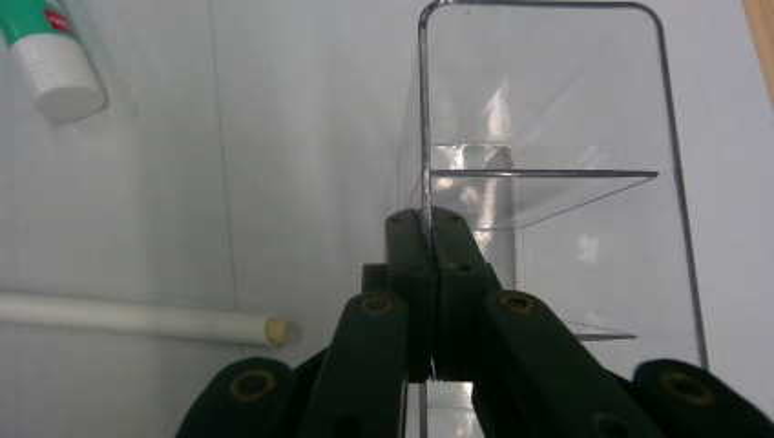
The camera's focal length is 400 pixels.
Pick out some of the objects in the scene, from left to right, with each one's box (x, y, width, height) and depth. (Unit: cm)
white stick: [0, 292, 285, 55], 16.2 cm
green and white glue stick: [0, 0, 106, 120], 16.1 cm

